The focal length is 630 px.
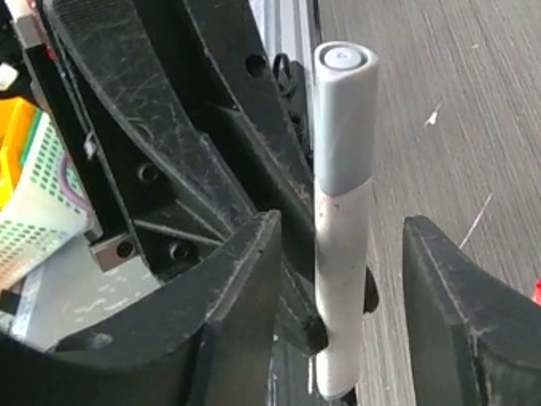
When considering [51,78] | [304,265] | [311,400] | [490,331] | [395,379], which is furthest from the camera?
[311,400]

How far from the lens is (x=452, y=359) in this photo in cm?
7.9

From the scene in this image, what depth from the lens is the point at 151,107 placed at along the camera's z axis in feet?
0.60

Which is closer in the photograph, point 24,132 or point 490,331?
point 490,331

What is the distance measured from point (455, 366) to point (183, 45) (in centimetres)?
15.0

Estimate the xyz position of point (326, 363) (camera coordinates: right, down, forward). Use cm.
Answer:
(1.6, 4.4, 17.7)

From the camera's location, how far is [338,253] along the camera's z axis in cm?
14.6

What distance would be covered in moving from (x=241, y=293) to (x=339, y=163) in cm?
3.9

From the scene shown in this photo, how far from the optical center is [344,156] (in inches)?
4.92

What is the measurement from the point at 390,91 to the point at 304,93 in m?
0.10

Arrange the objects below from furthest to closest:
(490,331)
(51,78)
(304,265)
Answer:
(51,78)
(304,265)
(490,331)

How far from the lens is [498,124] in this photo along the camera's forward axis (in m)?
0.43

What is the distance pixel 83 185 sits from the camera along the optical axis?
21.7 centimetres

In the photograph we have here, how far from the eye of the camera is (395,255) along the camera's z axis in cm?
44.2

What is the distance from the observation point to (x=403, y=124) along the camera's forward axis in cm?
49.8

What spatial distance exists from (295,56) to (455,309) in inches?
23.62

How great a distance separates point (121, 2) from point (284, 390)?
34.2cm

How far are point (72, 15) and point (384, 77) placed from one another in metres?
0.40

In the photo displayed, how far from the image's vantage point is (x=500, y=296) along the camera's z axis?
0.293ft

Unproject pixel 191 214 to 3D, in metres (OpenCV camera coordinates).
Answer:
(-0.024, 0.003, 0.203)

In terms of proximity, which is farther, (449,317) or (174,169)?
(174,169)

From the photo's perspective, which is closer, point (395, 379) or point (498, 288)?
point (498, 288)

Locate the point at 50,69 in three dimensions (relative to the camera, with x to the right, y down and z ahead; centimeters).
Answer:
(-6.9, -4.2, 20.3)
